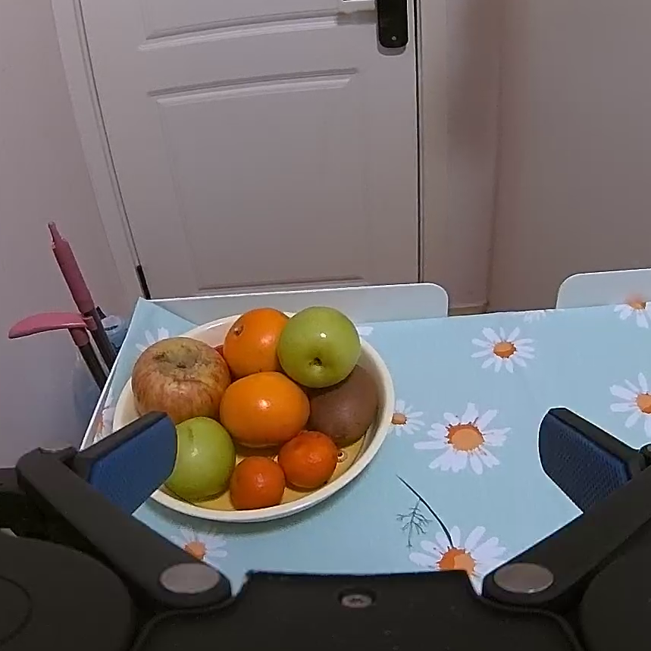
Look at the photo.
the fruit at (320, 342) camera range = 36.3 cm
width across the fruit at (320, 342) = 5.4 cm
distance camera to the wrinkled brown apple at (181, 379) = 36.5 cm
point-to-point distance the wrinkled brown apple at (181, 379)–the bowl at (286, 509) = 11.5 cm
